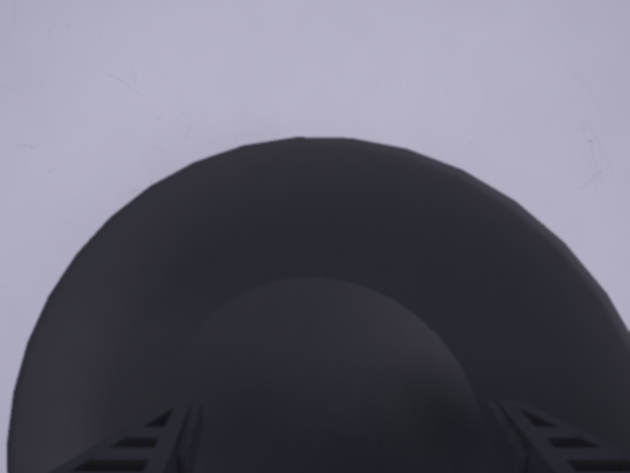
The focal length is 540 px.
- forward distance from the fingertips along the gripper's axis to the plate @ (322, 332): 6.6 centimetres
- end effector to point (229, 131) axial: 10.5 centimetres
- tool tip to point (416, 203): 7.4 centimetres
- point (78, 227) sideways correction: 9.2 centimetres left
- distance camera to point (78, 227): 20.6 centimetres
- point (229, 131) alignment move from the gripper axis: 3.3 centimetres left; 4.8 centimetres up
